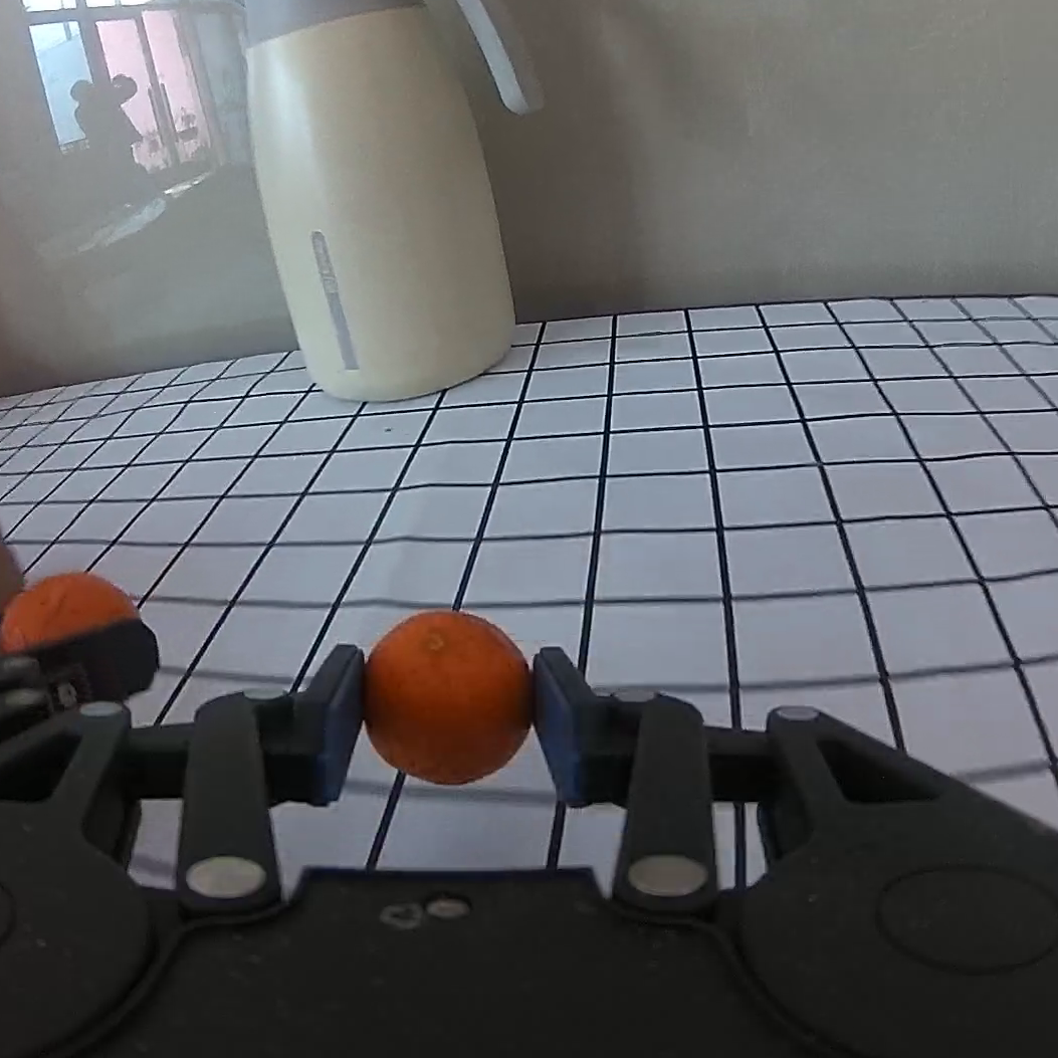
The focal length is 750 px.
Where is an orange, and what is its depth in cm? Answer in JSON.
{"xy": [447, 694], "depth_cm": 12.8}
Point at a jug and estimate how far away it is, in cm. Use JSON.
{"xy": [369, 160], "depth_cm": 35.6}
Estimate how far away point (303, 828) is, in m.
0.191
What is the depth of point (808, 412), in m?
0.325
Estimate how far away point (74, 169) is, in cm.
53.5
